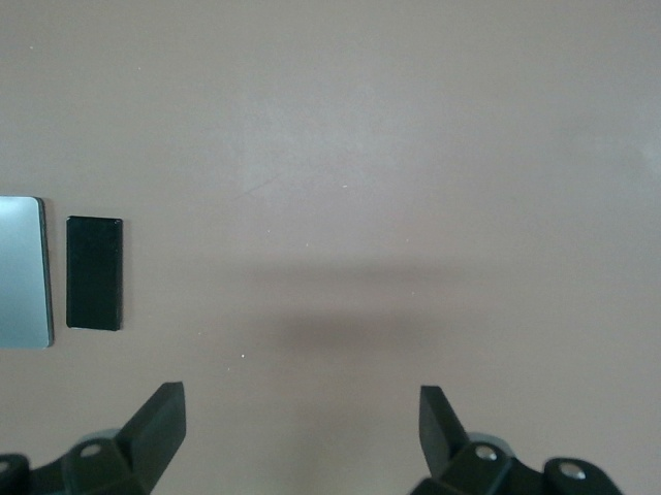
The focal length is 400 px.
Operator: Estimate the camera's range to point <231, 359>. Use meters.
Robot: 0.570
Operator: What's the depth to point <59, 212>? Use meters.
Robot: 0.541
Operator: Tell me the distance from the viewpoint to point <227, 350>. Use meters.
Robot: 0.568
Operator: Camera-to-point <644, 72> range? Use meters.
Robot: 0.526
